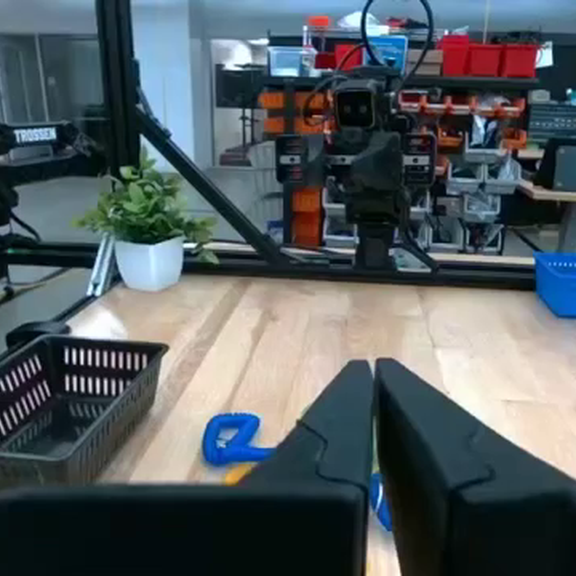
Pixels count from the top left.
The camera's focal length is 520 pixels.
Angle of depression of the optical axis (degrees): 20
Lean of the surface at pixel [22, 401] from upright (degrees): 14
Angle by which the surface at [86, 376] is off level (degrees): 77
